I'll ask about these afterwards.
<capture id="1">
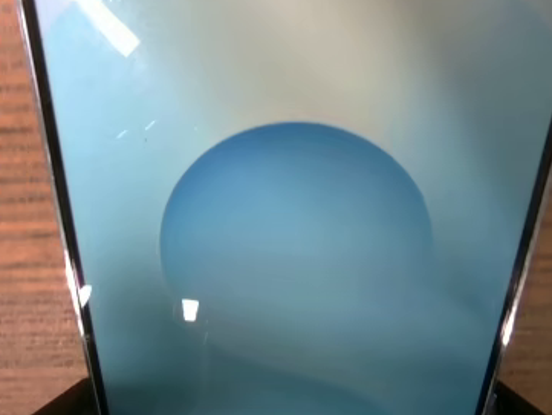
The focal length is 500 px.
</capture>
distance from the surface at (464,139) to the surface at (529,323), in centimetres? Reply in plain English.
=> 4.5 centimetres or so.
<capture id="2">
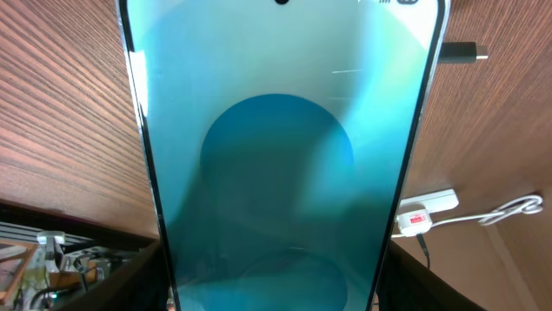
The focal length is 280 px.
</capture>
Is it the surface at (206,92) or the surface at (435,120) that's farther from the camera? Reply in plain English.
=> Probably the surface at (435,120).
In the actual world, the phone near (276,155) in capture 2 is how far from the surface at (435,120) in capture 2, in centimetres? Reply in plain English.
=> About 24.5 centimetres, straight-line.
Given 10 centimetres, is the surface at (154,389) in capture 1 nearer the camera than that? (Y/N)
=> Y
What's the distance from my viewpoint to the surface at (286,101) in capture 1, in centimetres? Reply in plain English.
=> Depth: 6.4 centimetres.
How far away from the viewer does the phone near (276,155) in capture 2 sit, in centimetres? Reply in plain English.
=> Somewhere near 7.4 centimetres.
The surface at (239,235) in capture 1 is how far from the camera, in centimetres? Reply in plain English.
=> Somewhere near 7.2 centimetres.
